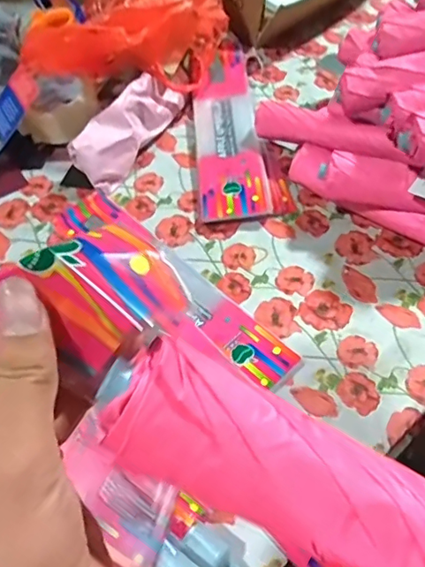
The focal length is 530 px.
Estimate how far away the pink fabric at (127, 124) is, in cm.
71.1
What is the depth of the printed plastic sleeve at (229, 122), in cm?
72.5
